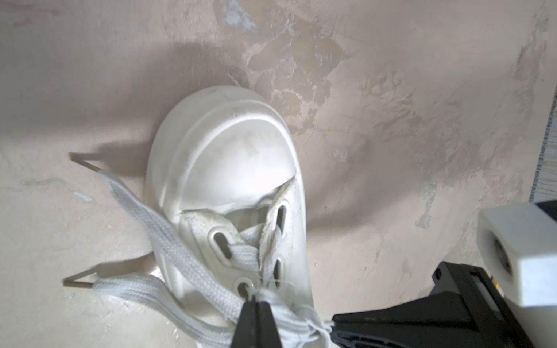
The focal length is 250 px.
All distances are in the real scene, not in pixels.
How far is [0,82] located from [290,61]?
0.540 feet

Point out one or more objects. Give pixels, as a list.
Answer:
- laces [155, 226]

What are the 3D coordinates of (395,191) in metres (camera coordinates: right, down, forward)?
(0.127, 0.018, 0.282)

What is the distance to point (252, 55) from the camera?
0.546ft

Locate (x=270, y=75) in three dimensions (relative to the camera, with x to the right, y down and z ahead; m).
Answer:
(-0.007, -0.066, 0.176)

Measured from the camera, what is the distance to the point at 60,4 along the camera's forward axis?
11.1 centimetres

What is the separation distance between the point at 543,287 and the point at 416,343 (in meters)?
0.07

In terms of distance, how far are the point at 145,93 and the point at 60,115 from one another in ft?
0.14

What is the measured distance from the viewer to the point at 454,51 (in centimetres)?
27.8

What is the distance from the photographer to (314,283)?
0.25 metres

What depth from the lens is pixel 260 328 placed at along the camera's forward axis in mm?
76

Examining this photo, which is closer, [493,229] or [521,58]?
[493,229]

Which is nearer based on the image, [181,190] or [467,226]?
[181,190]

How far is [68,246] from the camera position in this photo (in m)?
0.13

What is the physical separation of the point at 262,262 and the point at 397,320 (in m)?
0.10

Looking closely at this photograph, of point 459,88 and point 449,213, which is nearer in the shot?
point 459,88

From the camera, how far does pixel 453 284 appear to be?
0.576 feet

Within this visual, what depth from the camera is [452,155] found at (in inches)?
12.70
